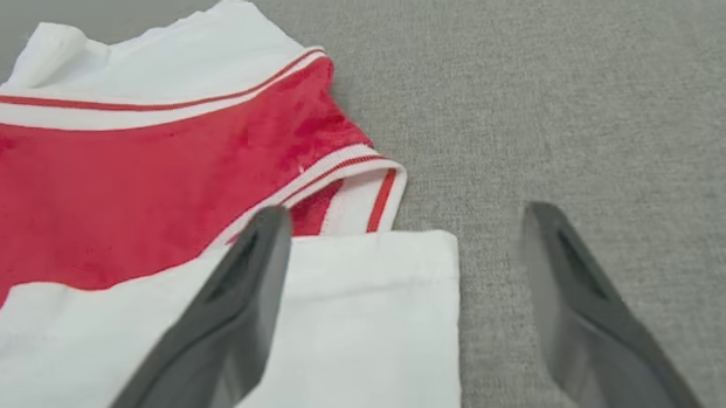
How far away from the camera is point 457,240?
0.175 m

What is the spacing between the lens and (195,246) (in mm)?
194

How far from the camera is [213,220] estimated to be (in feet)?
0.660

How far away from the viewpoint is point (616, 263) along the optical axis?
158 mm

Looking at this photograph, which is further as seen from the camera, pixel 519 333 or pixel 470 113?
pixel 470 113

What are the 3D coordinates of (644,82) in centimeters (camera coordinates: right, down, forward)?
(10.7, -4.6, 21.1)

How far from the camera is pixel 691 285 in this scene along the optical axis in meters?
0.149

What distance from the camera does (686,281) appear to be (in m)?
0.150

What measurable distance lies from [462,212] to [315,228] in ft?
0.157

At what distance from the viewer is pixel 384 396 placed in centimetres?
14.8

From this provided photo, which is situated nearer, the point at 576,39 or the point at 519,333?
the point at 519,333

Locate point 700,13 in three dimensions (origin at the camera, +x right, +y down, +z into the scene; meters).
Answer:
(0.147, -0.083, 0.238)

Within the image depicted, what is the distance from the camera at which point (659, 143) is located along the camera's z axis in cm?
18.7

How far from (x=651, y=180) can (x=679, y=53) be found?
0.255ft

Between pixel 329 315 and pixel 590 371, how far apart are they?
0.328 ft

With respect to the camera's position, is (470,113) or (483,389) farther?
(470,113)

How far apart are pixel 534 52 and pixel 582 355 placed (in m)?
0.193
